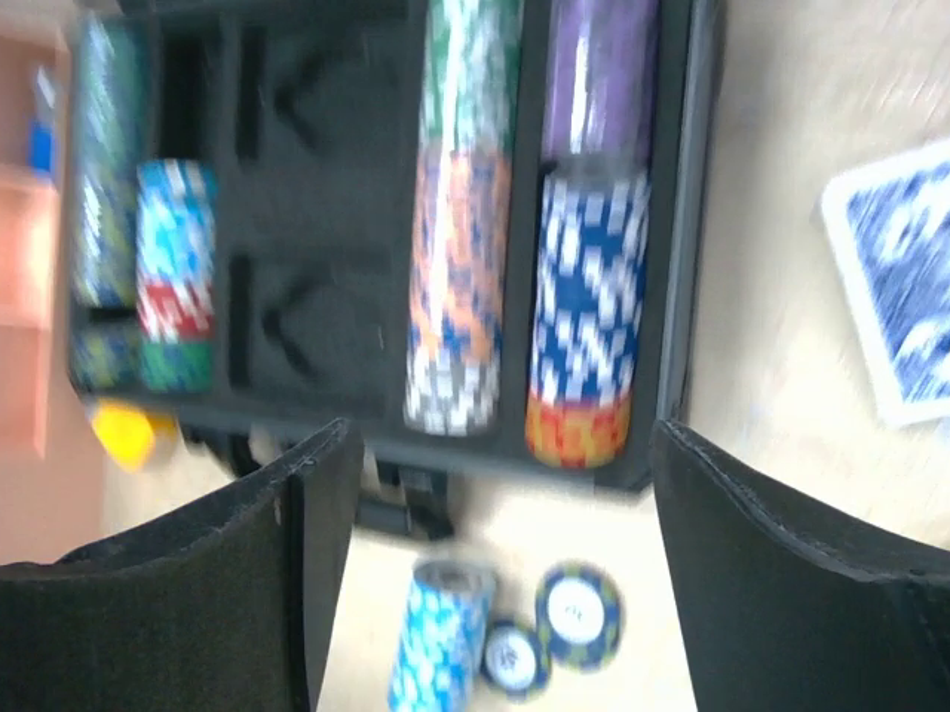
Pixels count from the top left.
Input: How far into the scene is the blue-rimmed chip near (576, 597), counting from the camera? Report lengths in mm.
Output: 296 mm
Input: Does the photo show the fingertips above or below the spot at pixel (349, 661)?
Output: above
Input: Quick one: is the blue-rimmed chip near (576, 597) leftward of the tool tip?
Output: no
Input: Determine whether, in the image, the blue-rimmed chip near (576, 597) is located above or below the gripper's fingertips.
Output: below
